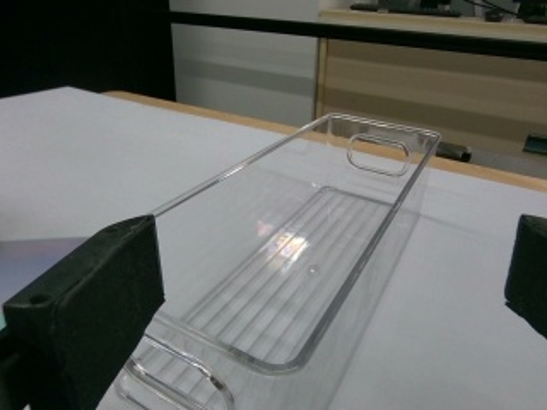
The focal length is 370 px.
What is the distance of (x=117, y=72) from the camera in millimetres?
1477

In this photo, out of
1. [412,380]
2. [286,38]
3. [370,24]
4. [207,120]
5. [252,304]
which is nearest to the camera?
[412,380]

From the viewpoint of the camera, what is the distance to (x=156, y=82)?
1579 millimetres

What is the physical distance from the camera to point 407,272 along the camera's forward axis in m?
0.25

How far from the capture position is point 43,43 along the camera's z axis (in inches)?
49.39

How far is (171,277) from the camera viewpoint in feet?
0.65

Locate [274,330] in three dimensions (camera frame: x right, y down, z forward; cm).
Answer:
(0.1, 6.9, 20.4)

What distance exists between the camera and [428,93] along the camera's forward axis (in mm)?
1321

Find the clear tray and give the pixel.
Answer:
(416, 183)

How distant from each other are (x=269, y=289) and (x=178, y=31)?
1.80 m

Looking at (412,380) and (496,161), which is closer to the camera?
(412,380)

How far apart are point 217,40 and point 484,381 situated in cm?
173.8

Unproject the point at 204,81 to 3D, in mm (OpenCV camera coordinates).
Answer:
(-327, -592, 1796)

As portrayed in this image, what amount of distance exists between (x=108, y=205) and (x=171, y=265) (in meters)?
0.16

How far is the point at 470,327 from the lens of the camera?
0.21m

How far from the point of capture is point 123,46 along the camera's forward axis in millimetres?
1455

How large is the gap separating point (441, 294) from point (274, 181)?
0.444ft

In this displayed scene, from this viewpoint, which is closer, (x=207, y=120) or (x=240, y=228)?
(x=240, y=228)
